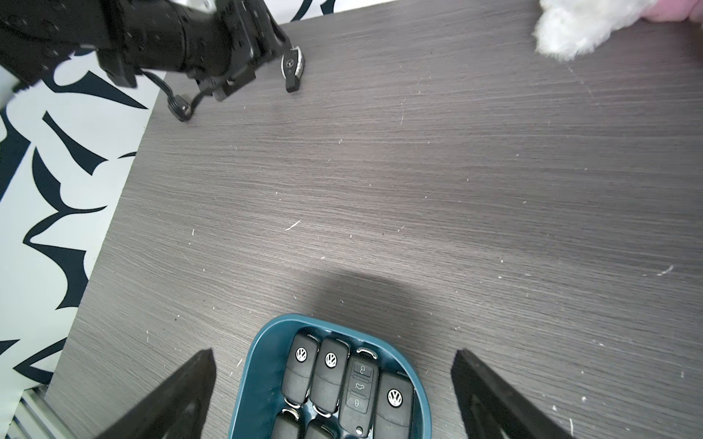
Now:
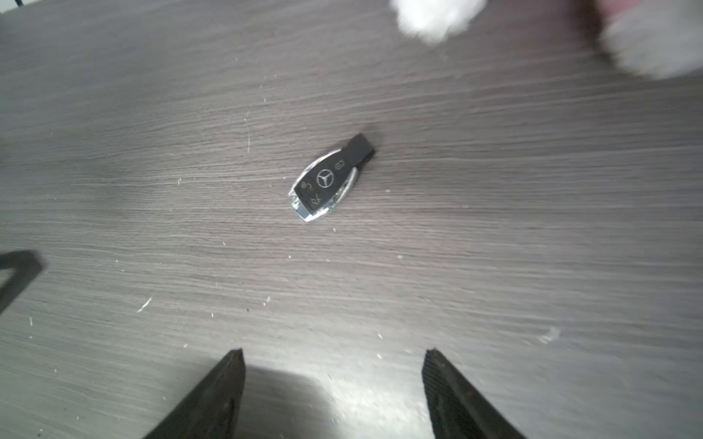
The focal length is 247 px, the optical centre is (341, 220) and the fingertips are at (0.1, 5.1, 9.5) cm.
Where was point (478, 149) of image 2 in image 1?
[597, 130]
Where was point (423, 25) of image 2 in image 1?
[557, 48]
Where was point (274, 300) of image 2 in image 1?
[407, 228]
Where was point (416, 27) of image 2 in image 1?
[551, 49]
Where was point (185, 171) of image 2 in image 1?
[346, 135]
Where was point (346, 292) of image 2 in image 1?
[474, 226]
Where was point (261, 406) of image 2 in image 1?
[384, 310]
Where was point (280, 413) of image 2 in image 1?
[400, 317]
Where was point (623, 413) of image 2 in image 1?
out of view
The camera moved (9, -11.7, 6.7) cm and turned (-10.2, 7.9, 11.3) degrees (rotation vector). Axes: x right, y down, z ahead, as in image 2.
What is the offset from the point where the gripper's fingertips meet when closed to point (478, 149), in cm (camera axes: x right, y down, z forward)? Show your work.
Same point in image 1: (597, 130)
Lens distortion: small
Without the rotation = (597, 130) rotated by (10.2, -7.9, -11.3) degrees = (530, 45)
Disparity in y = 45 − 149 = -104 px
Pixels from centre = 45 − 220 = -175 px
Depth = (focal length × move down − pixels from centre × move ahead) ÷ disparity = (247 × (-11.7) − (-175) × 6.7) ÷ (-104) = (-2889.9 − (-1172.5)) ÷ (-104) = -1717.4 ÷ (-104) = 16.5 cm
Right of the camera ≈ 9.1 cm
Down from the camera ≈ -4.5 cm
From the fingertips = (right, down, depth) − fingertips = (9.1, -4.5, 16.5) − (0.1, 5.1, 9.5) = (9.0, -9.6, 7.0) cm
Would closing now pinch that exact spot? no
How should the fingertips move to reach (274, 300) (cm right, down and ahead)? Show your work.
Same point in image 1: (407, 228)
Lens distortion: small
Without the rotation = (407, 228) rotated by (10.2, -7.9, -11.3) degrees = (368, 175)
Disparity in y = 175 − 300 = -125 px
Pixels from centre = 175 − 220 = -45 px
Depth = (focal length × move down − pixels from centre × move ahead) ÷ disparity = (247 × (-11.7) − (-45) × 6.7) ÷ (-125) = (-2889.9 − (-301.5)) ÷ (-125) = -2588.4 ÷ (-125) = 20.7 cm
Right of the camera ≈ -5.7 cm
Down from the camera ≈ 6.2 cm
From the fingertips = (right, down, depth) − fingertips = (-5.7, 6.2, 20.7) − (0.1, 5.1, 9.5) = (-5.8, 1.1, 11.2) cm
Would closing now pinch that exact spot? no
